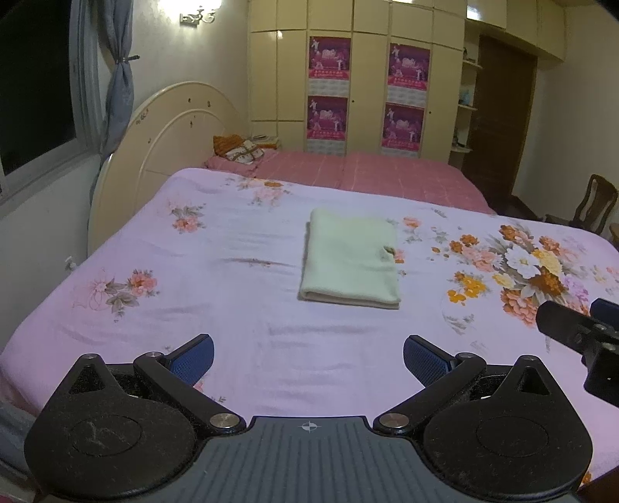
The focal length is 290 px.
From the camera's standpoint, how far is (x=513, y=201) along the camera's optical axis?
3.032m

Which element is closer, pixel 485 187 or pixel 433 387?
pixel 433 387

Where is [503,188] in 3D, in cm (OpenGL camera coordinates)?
(245.6, 106.2, -307.7)

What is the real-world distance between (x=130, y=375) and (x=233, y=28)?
2727 millimetres

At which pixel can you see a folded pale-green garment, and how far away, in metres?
(351, 260), 0.592 metres

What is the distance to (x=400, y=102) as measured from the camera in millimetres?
2333

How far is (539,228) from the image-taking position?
0.798m

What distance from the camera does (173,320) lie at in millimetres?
443

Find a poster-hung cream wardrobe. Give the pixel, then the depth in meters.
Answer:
(371, 77), 2.222 meters

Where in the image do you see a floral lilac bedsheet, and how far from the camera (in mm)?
(217, 294), 501 mm

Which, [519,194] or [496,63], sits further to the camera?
[519,194]

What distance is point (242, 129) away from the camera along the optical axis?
2320mm

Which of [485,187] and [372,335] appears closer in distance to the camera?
[372,335]

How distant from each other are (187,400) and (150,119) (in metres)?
1.531

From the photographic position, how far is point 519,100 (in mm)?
2366

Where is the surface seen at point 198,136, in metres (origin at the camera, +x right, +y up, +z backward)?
(-0.752, 0.870, -1.627)

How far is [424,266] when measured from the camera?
23.53 inches

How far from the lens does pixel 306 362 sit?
0.404m

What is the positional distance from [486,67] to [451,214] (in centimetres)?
297.4

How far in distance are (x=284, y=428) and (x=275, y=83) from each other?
292.1 centimetres
